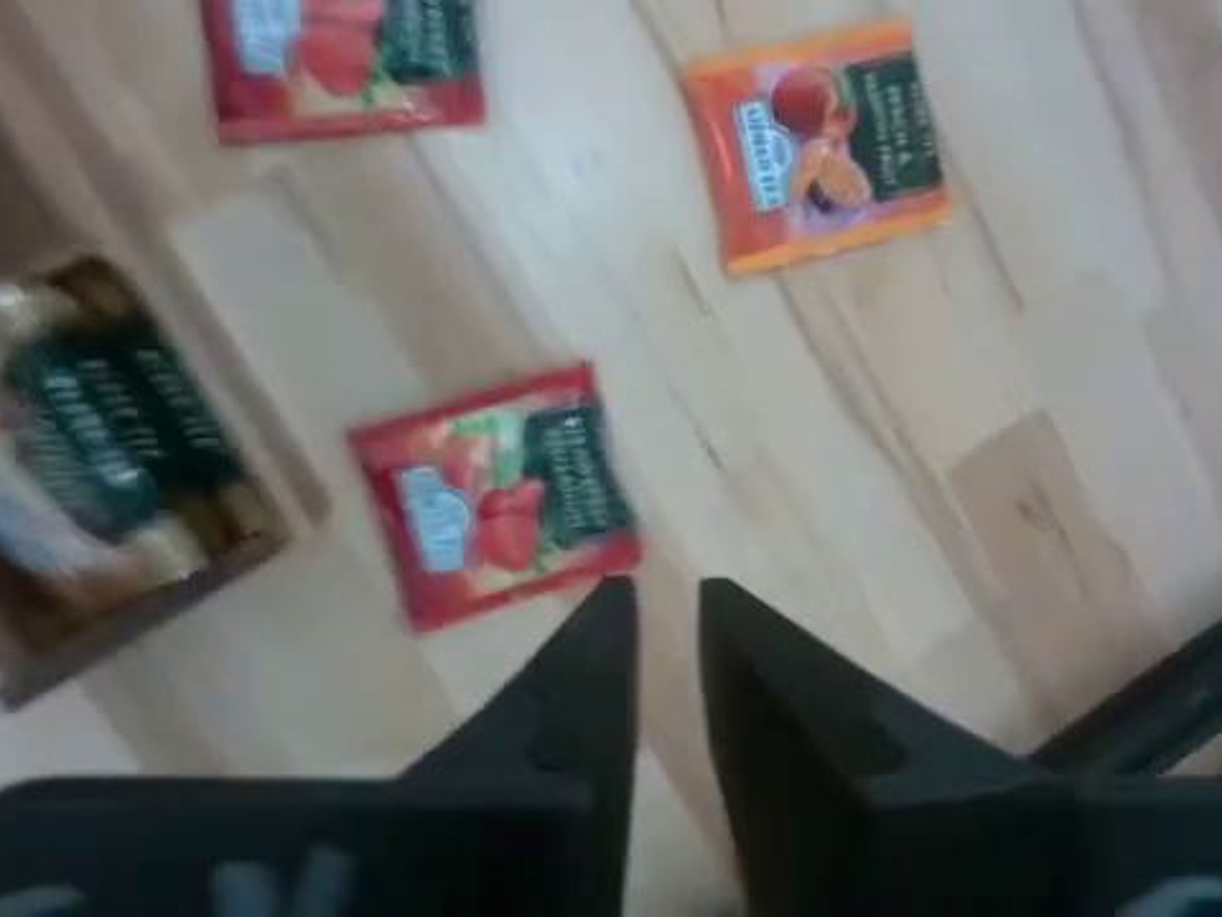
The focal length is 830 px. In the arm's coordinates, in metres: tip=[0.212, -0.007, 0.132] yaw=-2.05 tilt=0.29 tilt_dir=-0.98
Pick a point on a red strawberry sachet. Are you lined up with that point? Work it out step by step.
Red strawberry sachet: pixel (510, 523)
Going straight down, the gripper lands at: (563, 475)
Gap right in the picture ≈ -0.016 m
Gap up in the picture ≈ -0.014 m
Picture right, in the arm's axes = (cos(yaw), sin(yaw)) = (cos(-2.05), sin(-2.05)) = (-0.461, -0.887)
Picture up, in the arm's axes = (-sin(yaw), cos(yaw)) = (0.887, -0.461)
Move = gap right × picture right + gap up × picture up = -0.016 × (-0.461, -0.887) + (-0.014) × (0.887, -0.461) = (-0.005, 0.021) m
New position = tip + move = (0.212, -0.007) + (-0.005, 0.021) = (0.207, 0.014) m
Length of the move = √((-0.005)² + 0.021²) = 0.022 m
Lined up (within 0.02 m)? 0.022 ≥ 0.02, so no
